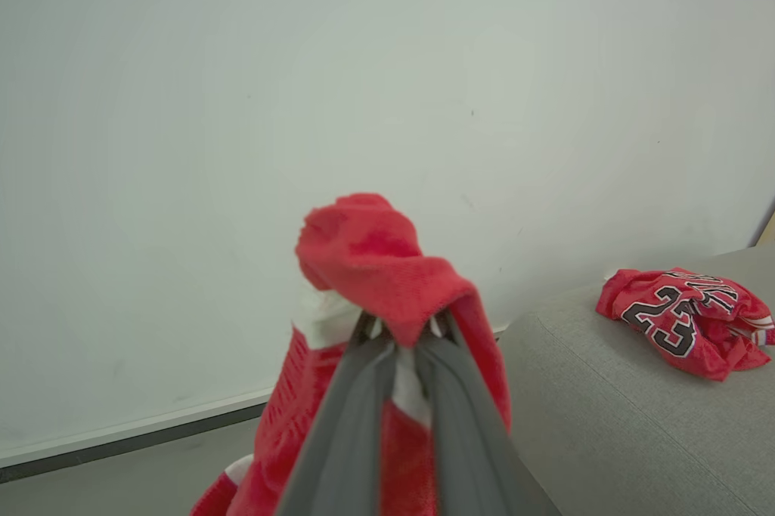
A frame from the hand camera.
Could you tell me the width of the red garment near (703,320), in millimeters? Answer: I'd say 125 mm.
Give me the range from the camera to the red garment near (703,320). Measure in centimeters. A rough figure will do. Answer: The red garment near (703,320) sits about 48 cm away.
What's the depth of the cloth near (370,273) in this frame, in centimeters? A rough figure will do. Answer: Its depth is about 9 cm.
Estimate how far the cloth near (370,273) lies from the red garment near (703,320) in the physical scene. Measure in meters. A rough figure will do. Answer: That's roughly 0.57 m.
